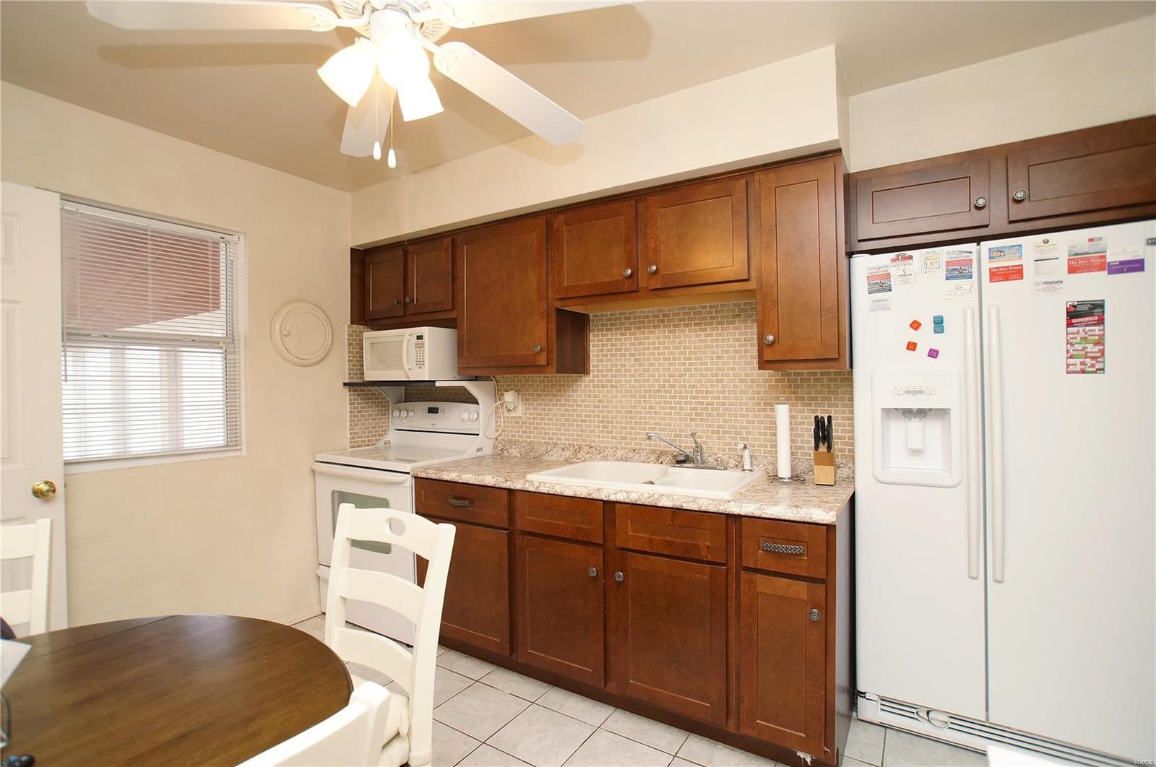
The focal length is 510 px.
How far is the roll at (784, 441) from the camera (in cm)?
213.4
